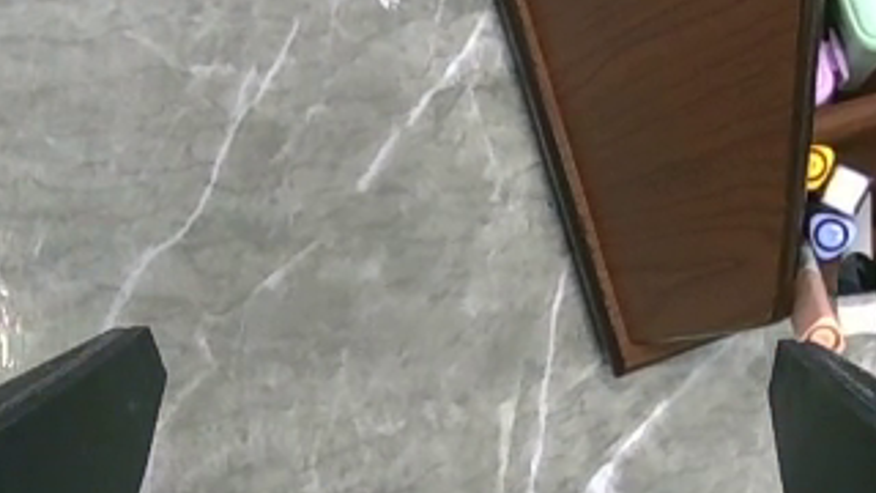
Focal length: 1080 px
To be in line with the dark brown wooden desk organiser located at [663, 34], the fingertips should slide 0.050 m to the right.
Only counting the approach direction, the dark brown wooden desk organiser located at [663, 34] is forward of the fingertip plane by 0.162 m.
